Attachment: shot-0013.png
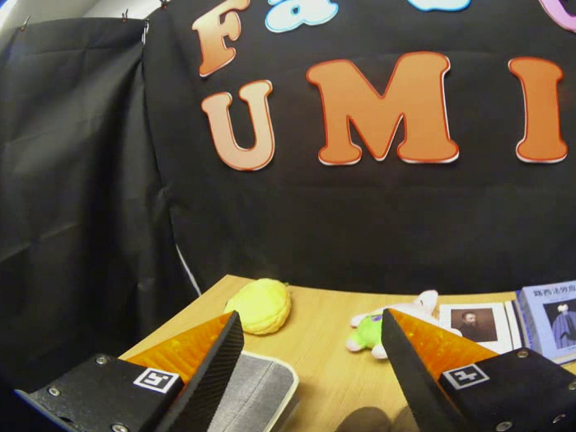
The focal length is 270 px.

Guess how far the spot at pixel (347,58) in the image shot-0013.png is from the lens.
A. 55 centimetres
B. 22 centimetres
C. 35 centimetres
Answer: A
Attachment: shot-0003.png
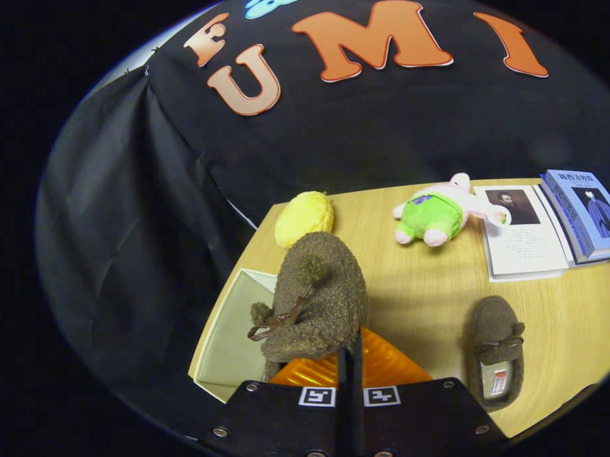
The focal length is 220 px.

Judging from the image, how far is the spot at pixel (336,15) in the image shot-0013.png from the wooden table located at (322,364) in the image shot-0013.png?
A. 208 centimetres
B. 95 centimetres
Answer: B
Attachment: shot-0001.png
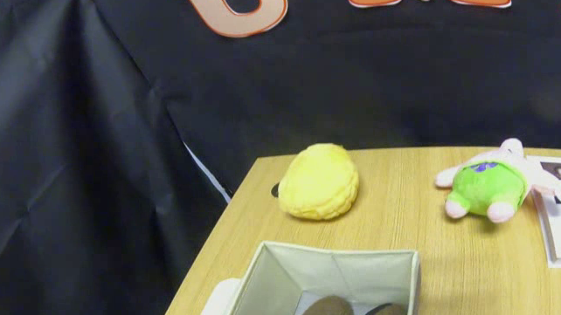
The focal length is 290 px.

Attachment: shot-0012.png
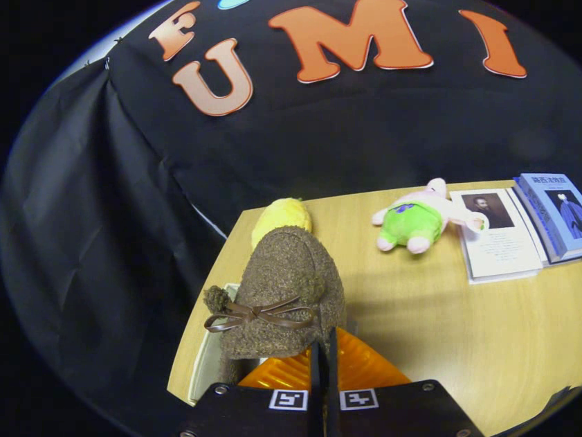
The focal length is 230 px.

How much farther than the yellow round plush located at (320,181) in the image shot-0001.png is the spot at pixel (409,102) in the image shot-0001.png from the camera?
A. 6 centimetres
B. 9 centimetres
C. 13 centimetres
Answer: C
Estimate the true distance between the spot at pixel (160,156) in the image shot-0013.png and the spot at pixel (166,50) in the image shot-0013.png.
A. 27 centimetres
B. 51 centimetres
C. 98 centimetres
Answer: B
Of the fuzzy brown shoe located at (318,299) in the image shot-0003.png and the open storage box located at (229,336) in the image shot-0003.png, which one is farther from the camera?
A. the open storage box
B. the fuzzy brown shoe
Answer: A
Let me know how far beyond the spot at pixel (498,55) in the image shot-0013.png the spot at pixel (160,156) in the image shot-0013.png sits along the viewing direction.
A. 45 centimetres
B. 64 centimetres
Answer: B
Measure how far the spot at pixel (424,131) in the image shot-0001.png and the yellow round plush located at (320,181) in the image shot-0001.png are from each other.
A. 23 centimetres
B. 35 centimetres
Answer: B
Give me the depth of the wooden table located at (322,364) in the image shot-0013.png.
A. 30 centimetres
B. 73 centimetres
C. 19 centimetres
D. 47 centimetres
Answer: D
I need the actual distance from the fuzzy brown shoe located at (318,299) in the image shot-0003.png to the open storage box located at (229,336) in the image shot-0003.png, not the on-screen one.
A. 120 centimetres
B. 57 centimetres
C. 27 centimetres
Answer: C
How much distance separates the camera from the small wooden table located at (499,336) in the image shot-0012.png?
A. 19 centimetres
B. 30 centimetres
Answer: A
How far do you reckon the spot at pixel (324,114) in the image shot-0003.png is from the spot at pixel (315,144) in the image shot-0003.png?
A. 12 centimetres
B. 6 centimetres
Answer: A
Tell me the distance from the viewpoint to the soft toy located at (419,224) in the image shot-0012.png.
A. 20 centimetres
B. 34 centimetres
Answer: B
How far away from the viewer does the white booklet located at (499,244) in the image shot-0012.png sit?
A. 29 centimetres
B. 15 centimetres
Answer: A
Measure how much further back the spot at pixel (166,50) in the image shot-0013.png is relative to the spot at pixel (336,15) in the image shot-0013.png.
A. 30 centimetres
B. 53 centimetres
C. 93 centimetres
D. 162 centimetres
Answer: A
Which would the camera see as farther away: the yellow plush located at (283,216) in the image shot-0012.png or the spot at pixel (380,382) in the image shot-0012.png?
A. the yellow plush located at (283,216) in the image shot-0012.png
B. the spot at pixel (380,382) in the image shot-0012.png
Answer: A
